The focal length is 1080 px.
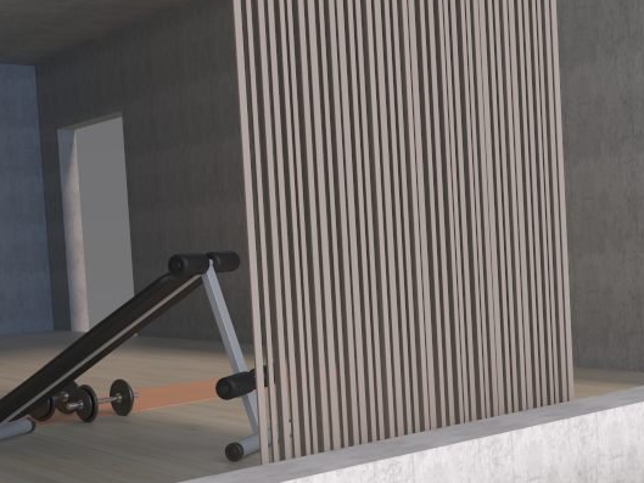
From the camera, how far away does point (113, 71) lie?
1002cm

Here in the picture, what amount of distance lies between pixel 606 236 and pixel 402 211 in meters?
3.14

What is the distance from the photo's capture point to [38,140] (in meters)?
11.4

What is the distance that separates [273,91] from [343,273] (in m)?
0.47

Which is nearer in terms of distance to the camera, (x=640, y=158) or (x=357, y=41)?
(x=357, y=41)

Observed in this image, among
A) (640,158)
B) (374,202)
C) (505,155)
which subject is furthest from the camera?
(640,158)

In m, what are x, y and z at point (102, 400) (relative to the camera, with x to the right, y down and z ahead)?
(-1.01, 0.74, 4.99)

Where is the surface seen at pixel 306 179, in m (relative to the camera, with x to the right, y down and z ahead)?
(-0.04, -0.15, 2.61)

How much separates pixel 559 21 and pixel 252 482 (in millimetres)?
4199

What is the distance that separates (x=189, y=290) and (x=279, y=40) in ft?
6.10

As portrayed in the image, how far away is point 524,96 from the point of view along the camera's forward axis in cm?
305

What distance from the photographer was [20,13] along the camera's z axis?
9.01 m

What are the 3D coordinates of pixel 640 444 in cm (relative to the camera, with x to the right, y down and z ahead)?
(90, 57, 299)

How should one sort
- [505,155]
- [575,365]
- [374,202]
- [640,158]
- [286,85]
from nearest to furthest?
[286,85] → [374,202] → [505,155] → [640,158] → [575,365]

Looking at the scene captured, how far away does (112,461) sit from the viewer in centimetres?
395

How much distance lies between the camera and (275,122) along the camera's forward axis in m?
2.54

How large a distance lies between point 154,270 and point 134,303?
5637 mm

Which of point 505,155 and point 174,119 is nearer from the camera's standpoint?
point 505,155

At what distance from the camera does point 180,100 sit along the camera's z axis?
9.08m

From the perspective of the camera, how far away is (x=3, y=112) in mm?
11219

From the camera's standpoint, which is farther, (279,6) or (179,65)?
(179,65)

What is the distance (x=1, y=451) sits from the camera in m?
4.30

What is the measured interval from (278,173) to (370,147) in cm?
31
